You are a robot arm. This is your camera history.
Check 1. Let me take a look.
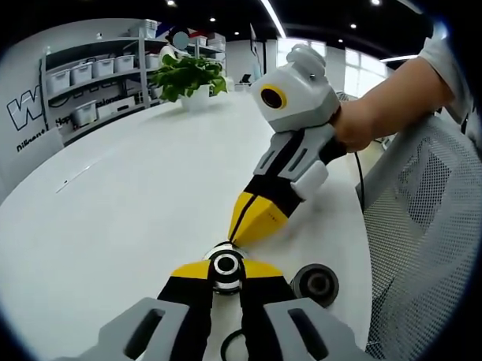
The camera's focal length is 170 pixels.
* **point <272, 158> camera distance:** 16.6 cm
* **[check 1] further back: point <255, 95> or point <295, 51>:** Point <255, 95>
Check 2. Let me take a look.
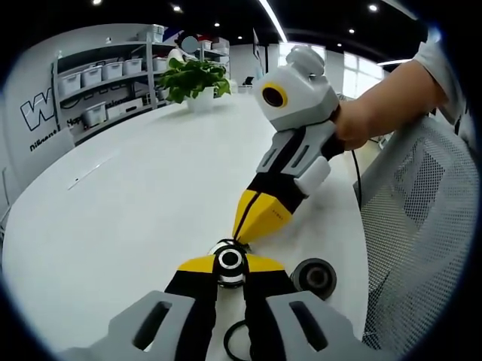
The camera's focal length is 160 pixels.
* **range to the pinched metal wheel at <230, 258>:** 12.2 cm
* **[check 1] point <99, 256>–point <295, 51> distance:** 29.7 cm
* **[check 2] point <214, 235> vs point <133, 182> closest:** Point <214, 235>
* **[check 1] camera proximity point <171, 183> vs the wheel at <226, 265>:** The wheel at <226, 265>
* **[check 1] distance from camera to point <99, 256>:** 12.4 cm
